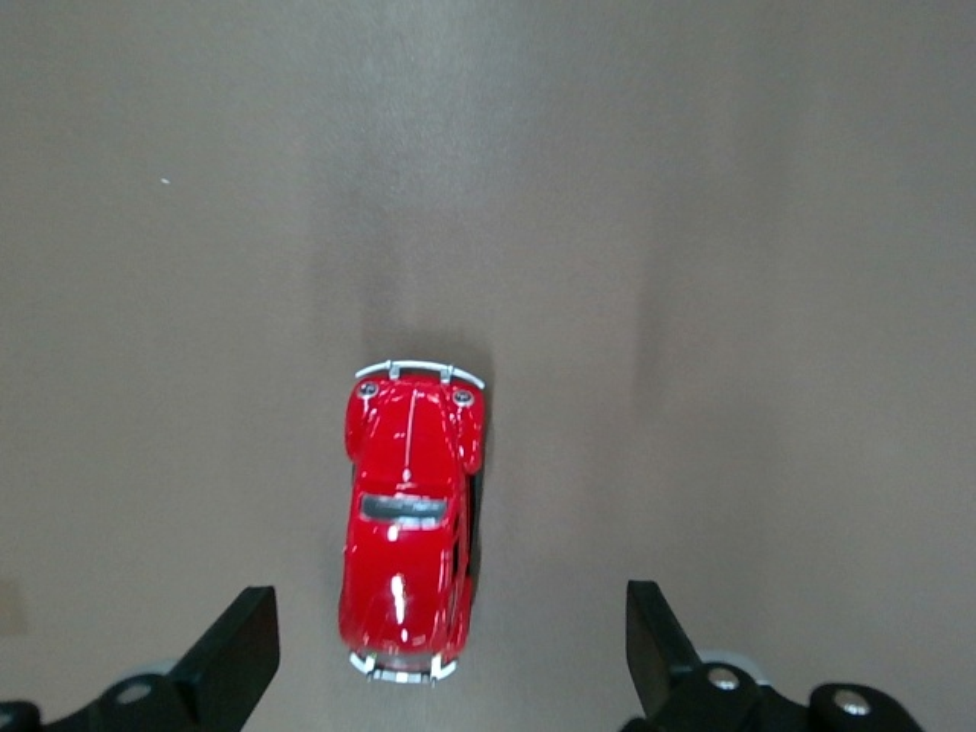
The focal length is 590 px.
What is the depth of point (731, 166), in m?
0.19
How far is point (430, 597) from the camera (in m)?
0.18
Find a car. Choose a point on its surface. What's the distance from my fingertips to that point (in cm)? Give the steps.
Where the fingertips would meet: pixel (455, 596), depth: about 16.4 cm
Car: pixel (415, 412), depth: about 18.1 cm
Ahead = object depth - fingertip depth = 18.1 - 16.4 = 1.7 cm
Right of the fingertips: about -1.3 cm
Down from the fingertips: about -5.0 cm
Distance = sqrt(ahead^2 + right^2 + down^2) = sqrt(1.7^2 + (-1.3)^2 + (-5.0)^2) = 5.4 cm
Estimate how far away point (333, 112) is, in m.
0.19
